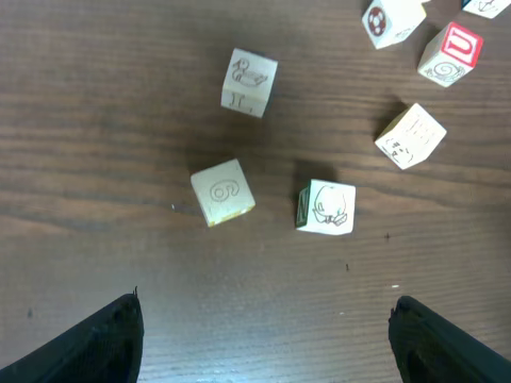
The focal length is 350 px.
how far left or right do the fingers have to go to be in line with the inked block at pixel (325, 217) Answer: 0.036 m right or so.
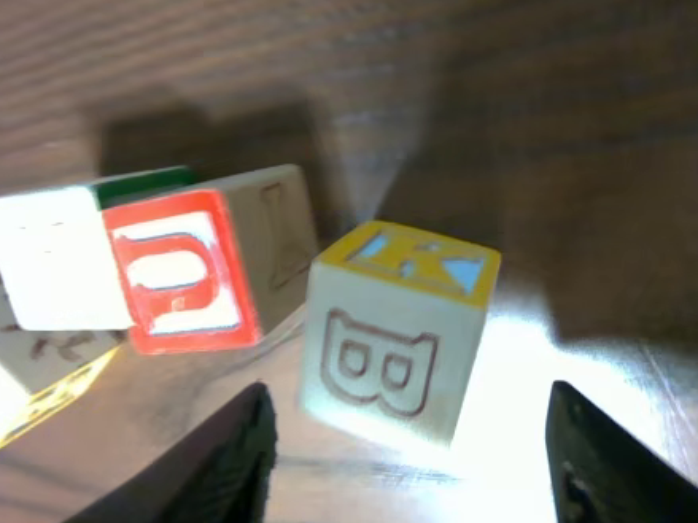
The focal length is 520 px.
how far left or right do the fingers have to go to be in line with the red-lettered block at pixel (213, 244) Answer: 0.033 m left or so.
